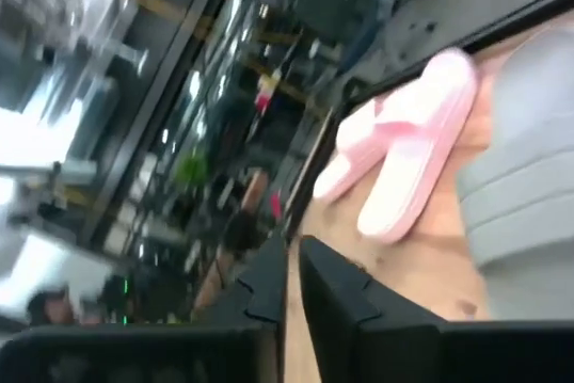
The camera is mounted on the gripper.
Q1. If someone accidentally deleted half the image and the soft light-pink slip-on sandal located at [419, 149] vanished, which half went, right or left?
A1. Right.

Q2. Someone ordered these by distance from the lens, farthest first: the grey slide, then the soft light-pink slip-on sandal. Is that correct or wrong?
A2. Wrong.

